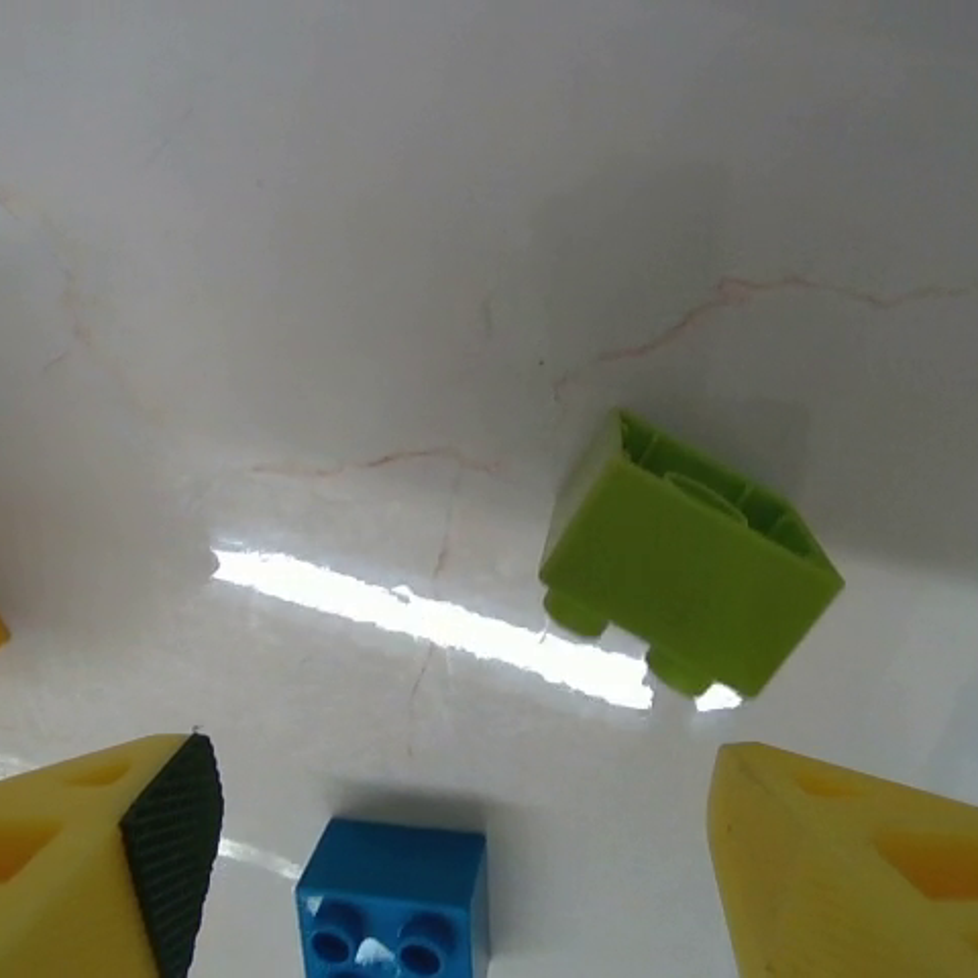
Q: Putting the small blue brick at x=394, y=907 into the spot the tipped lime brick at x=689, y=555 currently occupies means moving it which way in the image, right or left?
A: right
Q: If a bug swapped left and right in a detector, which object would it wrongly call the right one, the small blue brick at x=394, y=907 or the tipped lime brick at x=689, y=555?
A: the small blue brick
